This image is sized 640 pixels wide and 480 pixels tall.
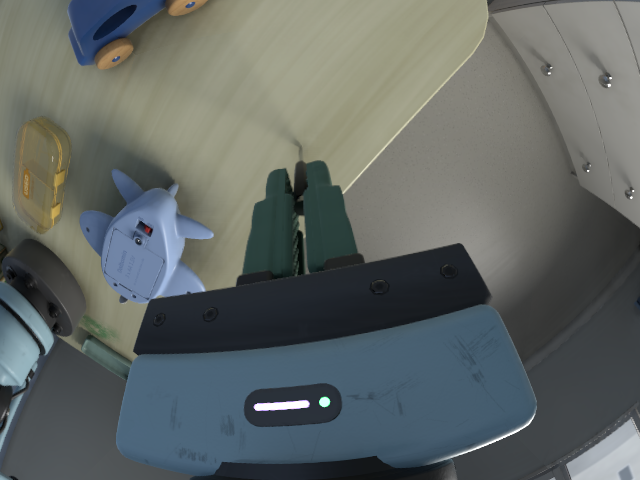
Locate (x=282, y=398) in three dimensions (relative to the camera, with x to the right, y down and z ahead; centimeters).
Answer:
(-0.7, 3.0, 4.5)

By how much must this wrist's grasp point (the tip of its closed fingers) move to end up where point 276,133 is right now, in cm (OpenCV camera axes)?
(-2.4, -5.3, 5.0)

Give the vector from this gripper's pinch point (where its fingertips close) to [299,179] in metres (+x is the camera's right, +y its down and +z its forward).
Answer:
(-0.001, -0.004, 0.000)

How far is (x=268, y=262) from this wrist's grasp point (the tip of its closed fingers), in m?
0.072

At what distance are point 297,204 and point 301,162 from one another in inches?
1.96

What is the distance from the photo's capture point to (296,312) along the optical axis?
6.2 centimetres

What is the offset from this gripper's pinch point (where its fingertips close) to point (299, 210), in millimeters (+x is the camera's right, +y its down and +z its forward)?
(0, 15, -16)

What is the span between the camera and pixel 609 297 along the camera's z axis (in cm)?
121.4

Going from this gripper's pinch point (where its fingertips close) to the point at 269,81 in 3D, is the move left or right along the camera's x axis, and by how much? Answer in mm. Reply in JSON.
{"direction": "left", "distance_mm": 28}

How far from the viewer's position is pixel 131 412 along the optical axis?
0.045 meters

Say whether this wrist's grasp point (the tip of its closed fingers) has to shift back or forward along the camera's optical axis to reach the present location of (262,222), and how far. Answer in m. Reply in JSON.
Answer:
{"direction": "back", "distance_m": 0.043}

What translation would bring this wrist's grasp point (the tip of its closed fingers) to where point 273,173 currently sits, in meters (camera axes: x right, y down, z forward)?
(-0.014, -0.005, -0.013)

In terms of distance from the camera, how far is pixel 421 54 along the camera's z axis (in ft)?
0.551

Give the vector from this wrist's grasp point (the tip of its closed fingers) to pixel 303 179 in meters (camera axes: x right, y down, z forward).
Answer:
(0.001, -0.004, -0.002)

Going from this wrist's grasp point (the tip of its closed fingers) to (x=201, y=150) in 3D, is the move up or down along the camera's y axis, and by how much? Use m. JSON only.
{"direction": "up", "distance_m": 0.044}

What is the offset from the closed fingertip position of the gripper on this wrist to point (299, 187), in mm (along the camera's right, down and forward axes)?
(-1, 2, -8)

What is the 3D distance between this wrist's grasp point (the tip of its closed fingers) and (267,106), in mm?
86

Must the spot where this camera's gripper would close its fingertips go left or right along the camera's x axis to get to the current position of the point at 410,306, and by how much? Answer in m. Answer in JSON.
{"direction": "right", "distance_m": 0.030}
